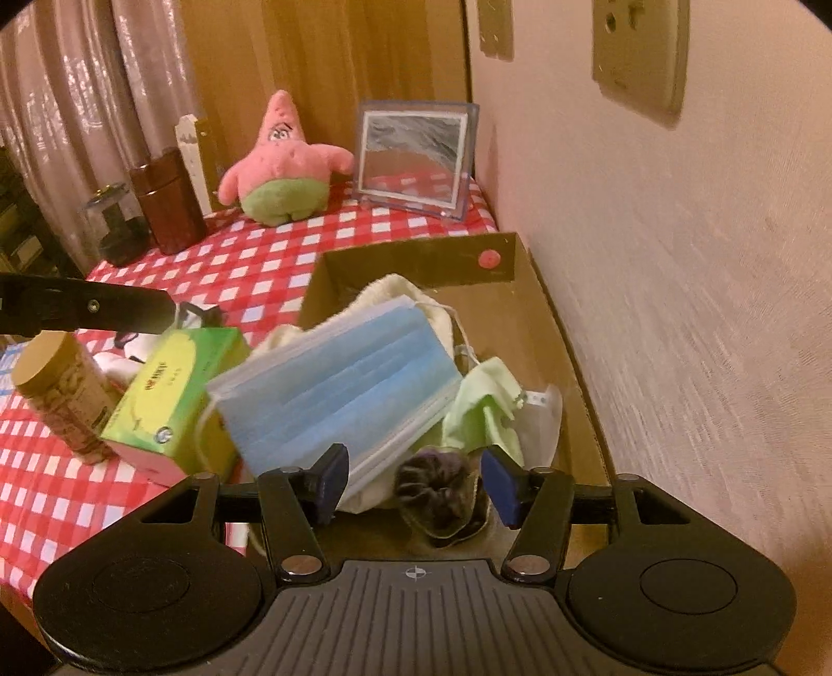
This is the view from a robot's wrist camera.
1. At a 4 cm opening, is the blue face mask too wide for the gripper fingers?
Yes.
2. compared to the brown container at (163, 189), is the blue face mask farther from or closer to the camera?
Closer.
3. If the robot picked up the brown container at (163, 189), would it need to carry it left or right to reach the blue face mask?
Right.
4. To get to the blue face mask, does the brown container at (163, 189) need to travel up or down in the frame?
Down.
